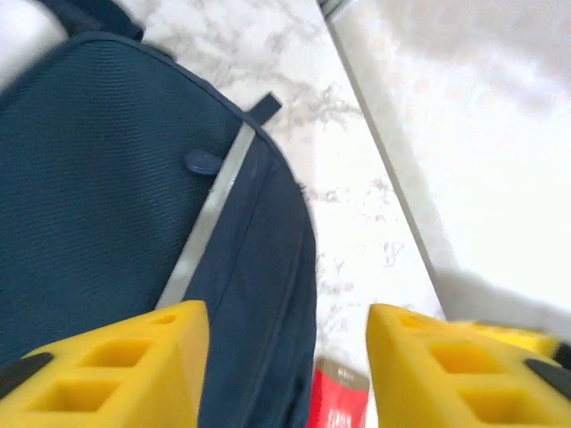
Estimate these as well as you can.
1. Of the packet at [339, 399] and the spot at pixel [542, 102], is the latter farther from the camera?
Yes
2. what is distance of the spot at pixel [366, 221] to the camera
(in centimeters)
Roughly 48 cm
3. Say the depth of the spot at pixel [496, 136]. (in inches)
Roughly 19 in
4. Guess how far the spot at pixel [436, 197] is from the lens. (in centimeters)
Roughly 55 cm
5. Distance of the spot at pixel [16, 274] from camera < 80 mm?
No
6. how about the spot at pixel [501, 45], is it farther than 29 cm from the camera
Yes
